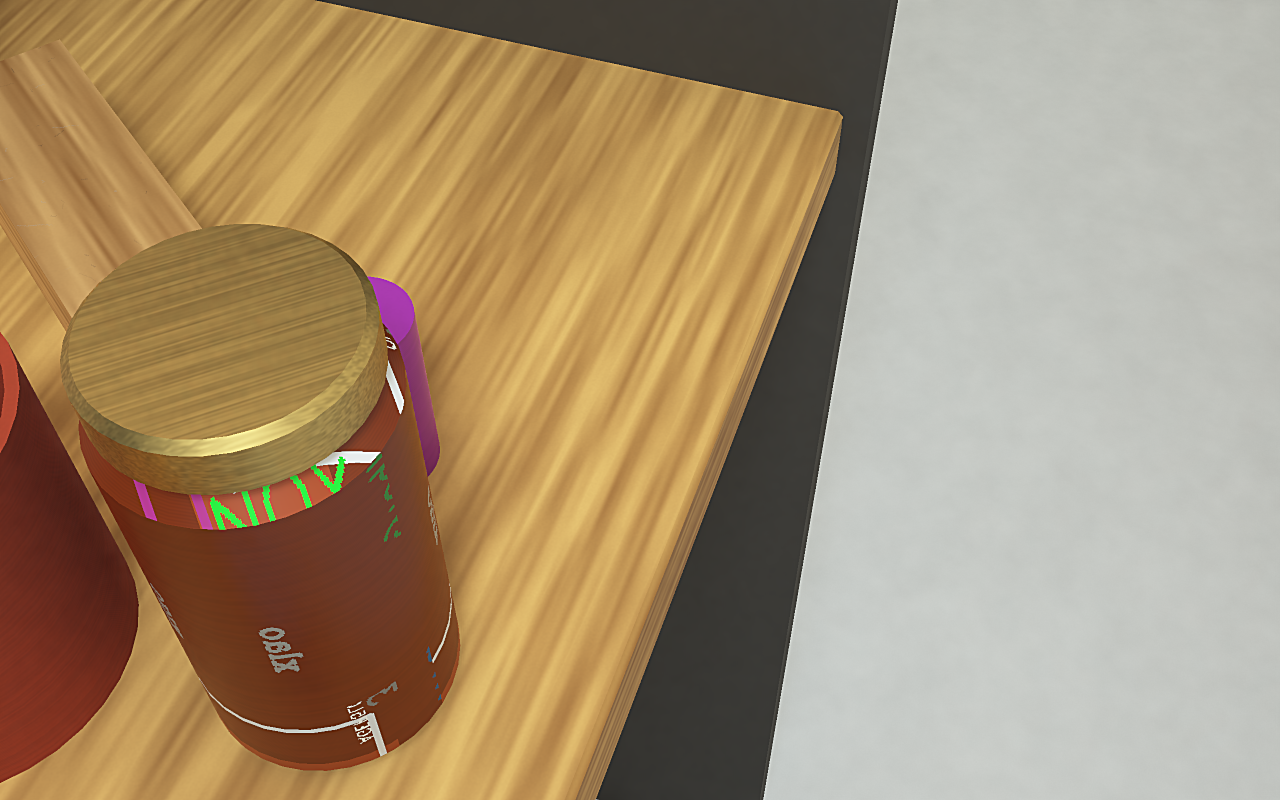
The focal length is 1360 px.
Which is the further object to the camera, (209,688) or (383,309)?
(383,309)

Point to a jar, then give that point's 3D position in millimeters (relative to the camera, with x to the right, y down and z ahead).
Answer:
(271, 486), at (-65, 15, 239)

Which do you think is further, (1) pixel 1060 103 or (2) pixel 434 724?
(1) pixel 1060 103

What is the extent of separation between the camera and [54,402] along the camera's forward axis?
39.4 cm

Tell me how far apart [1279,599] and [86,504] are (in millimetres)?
1059

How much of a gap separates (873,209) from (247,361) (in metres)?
1.256

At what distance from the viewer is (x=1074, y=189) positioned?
145.6 cm

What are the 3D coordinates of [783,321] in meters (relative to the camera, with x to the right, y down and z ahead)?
(0.060, -0.033, 0.567)

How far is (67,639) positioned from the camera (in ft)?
1.019

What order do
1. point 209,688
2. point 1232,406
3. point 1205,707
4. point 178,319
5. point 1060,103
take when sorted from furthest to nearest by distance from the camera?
point 1060,103 > point 1232,406 > point 1205,707 > point 209,688 > point 178,319

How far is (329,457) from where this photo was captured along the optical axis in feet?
0.797

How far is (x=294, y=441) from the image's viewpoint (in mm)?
231

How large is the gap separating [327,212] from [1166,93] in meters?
1.353

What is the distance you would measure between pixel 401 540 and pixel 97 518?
0.101 meters

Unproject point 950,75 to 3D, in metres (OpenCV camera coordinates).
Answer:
(0.362, -0.379, 1.582)

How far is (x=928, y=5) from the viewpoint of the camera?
5.481 feet

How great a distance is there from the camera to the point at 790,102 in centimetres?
48.1

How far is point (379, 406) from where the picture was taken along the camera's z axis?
25.2 centimetres
